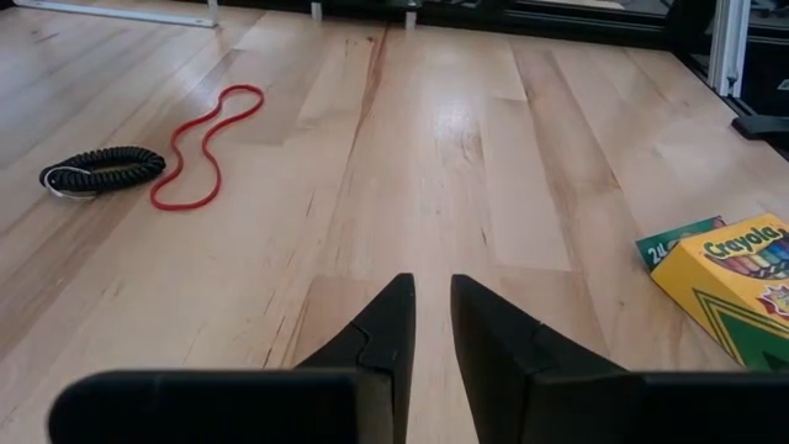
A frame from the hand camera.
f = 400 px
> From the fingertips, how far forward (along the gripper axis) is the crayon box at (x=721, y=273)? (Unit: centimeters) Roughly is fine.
7 cm
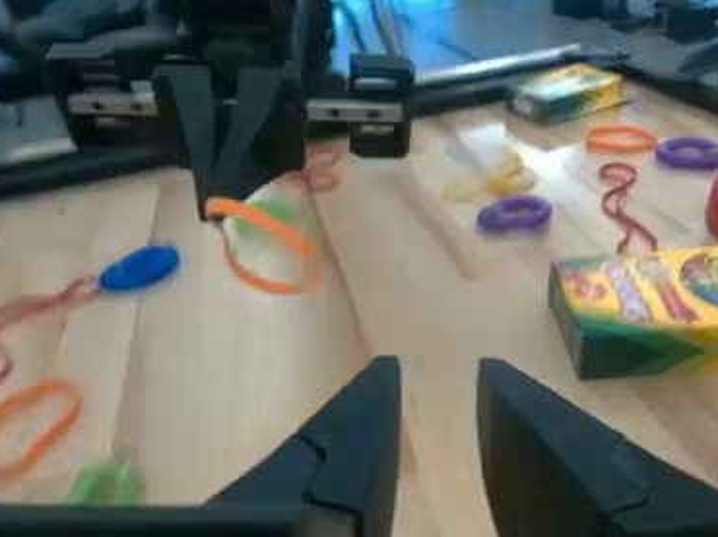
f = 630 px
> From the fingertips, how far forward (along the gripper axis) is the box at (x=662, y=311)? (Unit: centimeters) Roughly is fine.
18 cm
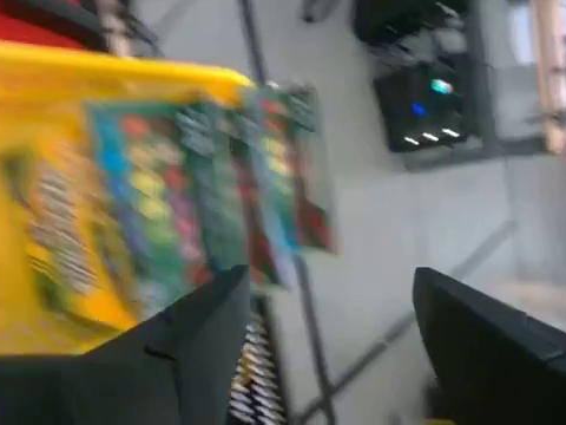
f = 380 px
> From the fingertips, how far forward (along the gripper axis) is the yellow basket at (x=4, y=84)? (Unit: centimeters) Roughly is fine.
6 cm
